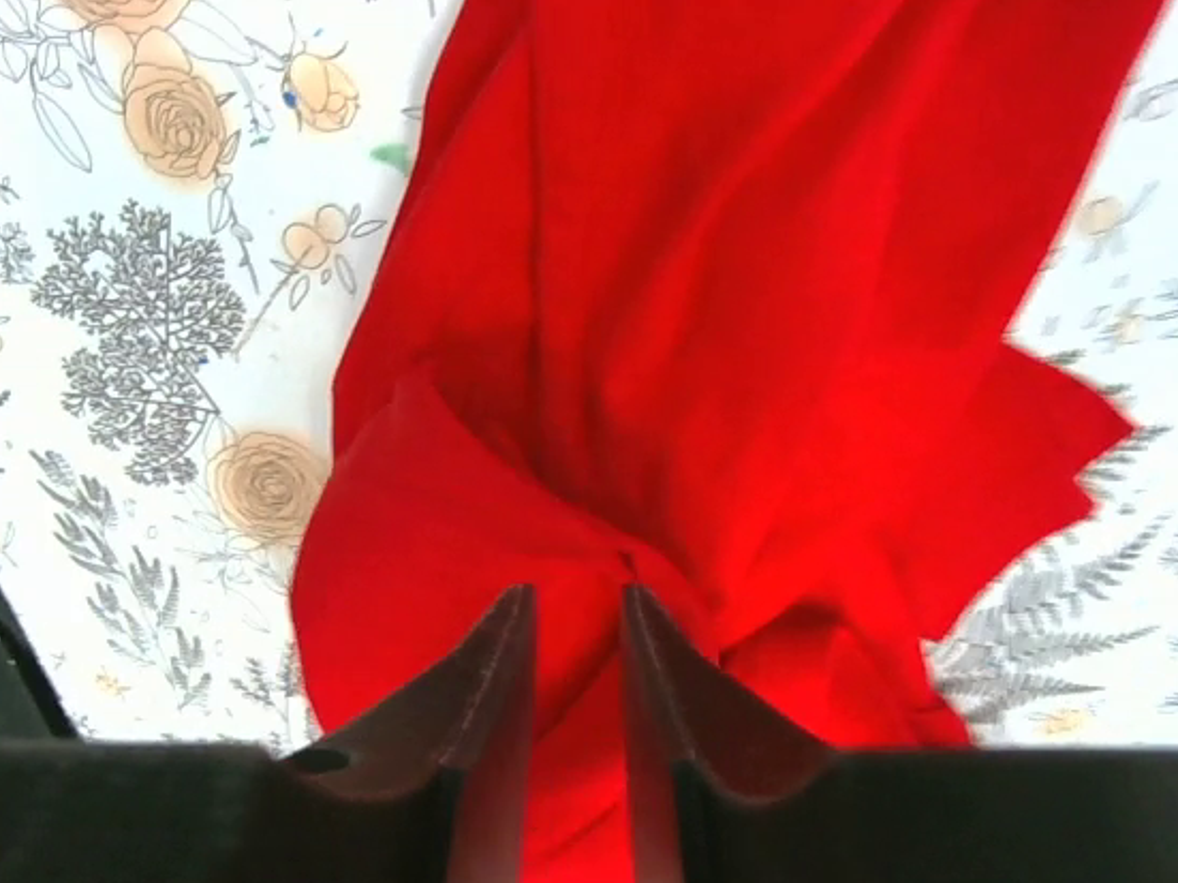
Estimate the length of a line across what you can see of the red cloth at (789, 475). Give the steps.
Actual span ≈ 21.6 cm
Opposite edges: (337, 426), (1087, 508)
Span in the image = sqrt((1087 - 337)^2 + (508 - 426)^2) = 754 px
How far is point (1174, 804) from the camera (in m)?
0.033
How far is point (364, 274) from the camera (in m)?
0.229
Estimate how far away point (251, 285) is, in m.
0.231
